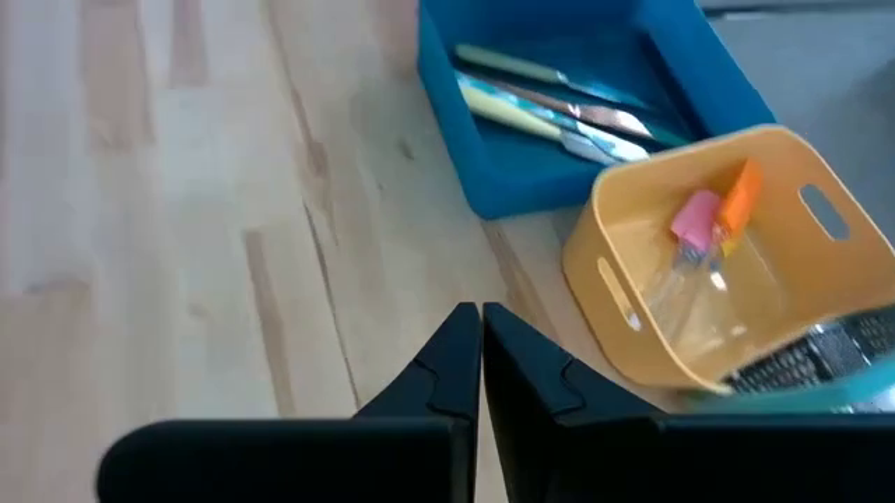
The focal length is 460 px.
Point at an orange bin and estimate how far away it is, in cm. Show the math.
Location: (806, 277)
Edges: (589, 323), (843, 186)
Span in the image = √((843 - 589)² + (323 - 186)²) = 289 px
Actual span ≈ 21.1 cm
Distance = focal length · actual span / span in the image = 460 · 21.1 / 289 = 33.6 cm
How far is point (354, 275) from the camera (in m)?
0.305
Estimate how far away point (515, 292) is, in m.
0.324
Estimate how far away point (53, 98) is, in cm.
31.5
